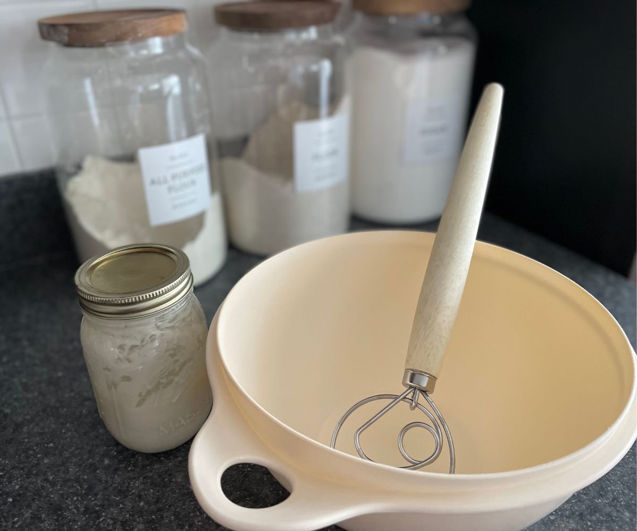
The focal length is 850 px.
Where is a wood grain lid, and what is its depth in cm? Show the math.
Location: (111, 25)
Endpoints: (40, 32), (187, 20)
Span in the image = sqrt((187 - 40)^2 + (32 - 20)^2) = 147 px
Physical span: about 10.8 cm
Depth = focal length * physical span / span in the image = 850 * 10.8 / 147 = 62.4 cm
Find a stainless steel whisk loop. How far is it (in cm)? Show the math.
Location: (413, 405)
Endpoints: (344, 414), (451, 437)
Span in the image = sqrt((451 - 344)^2 + (437 - 414)^2) = 109 px
Physical span: about 7.3 cm
Depth = focal length * physical span / span in the image = 850 * 7.3 / 109 = 56.9 cm
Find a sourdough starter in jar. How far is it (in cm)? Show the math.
Location: (144, 346)
Endpoints: (129, 247), (162, 449)
Span in the image = sqrt((162 - 129)^2 + (449 - 247)^2) = 205 px
Physical span: about 13.2 cm
Depth = focal length * physical span / span in the image = 850 * 13.2 / 205 = 54.7 cm
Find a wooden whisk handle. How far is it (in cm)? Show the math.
Location: (454, 246)
Endpoints: (416, 386), (495, 85)
Span in the image = sqrt((495 - 416)^2 + (386 - 85)^2) = 311 px
Physical span: about 20.2 cm
Depth = focal length * physical span / span in the image = 850 * 20.2 / 311 = 55.2 cm
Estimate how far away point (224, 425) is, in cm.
47.2
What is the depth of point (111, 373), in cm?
54.5
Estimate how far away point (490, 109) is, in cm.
57.7
